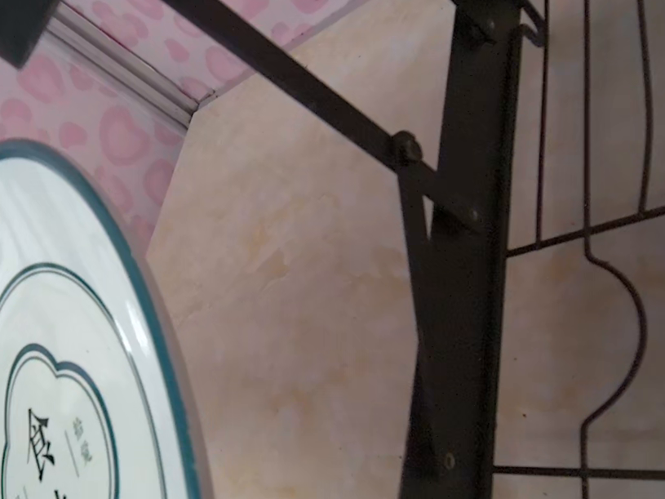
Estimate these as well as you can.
Which of point (177, 91) and point (433, 184) is at the front, depth-wise? Tell me briefly.
It's point (433, 184).

Is point (79, 400) at less than 20 centimeters from the camera? (Y/N)
Y

Camera-to-point (58, 82) range, in cm? Tell me briefly.
Around 66.1 centimeters.

So how far away from us is point (426, 466) in this picture, in cm? Tell me briefly.
Close to 20.1 centimeters.

Calculate the distance from point (58, 82) to point (433, 184). Give it in cm. Tell me briefly.
It's about 59.9 centimeters.

What distance is point (58, 82) from the camera at, in cm? Tell me briefly.
That's 66.1 centimeters.

distance from camera to point (645, 243), in cm? Tell me briefly.
25.8 centimeters from the camera.

Calculate the distance from point (177, 91) to point (58, 82). Give it in cm. Tell me briefly.
Around 15.5 centimeters.

